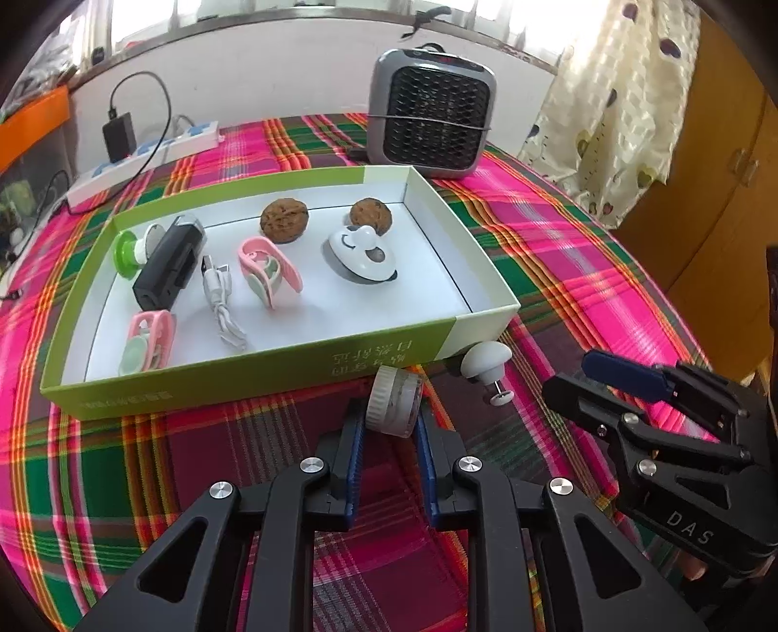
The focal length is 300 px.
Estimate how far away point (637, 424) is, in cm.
7.9
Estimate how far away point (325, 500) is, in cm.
6.8
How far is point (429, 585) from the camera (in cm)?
8.6
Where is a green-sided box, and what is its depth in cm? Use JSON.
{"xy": [272, 361], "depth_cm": 10.4}
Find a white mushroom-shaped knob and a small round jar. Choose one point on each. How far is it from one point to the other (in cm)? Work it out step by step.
White mushroom-shaped knob: pixel (487, 361), depth ≈ 12.9 cm
Small round jar: pixel (394, 405), depth ≈ 10.7 cm
Gap in the image plane ≈ 4.4 cm
Depth gap = 12.9 - 10.7 = 2.2 cm
Distance = sqrt(gap in the image plane^2 + depth gap^2) = sqrt(4.4^2 + 2.2^2) = 4.9 cm
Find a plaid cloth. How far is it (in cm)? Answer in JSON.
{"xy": [559, 272], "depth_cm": 21.6}
